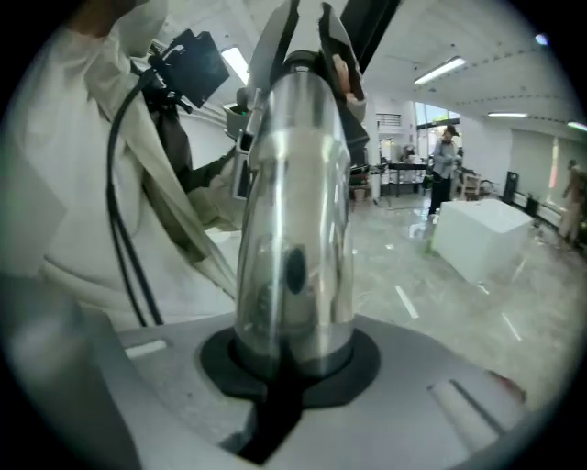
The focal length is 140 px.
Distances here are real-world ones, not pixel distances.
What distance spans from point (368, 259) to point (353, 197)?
2269 mm

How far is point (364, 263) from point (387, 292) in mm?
401

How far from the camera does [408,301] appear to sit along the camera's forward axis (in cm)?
83.9

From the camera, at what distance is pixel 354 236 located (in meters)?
1.834

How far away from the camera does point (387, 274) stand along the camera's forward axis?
1131 millimetres

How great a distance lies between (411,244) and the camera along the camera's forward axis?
1396 mm

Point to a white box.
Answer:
(476,233)

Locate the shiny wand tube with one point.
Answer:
(294, 212)

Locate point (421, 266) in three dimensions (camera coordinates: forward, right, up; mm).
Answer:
(1078, 1263, -319)

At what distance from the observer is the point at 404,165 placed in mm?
2534

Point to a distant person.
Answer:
[447,155]

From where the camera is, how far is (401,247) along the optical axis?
1.404 m

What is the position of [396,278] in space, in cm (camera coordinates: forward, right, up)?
(106.3, 92.6, -39.9)

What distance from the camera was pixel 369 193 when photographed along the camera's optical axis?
3216 mm

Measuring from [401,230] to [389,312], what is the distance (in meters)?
1.357

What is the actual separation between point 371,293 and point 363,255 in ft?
1.691

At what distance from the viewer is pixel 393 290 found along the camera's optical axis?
0.970 metres
